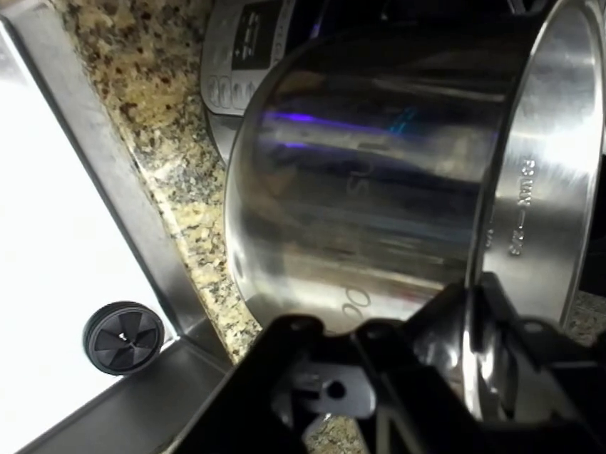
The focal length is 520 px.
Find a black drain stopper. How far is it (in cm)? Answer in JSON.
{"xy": [124, 328], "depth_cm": 58.9}
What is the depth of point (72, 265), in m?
0.554
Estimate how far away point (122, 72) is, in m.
0.404
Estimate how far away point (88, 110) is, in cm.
43.6
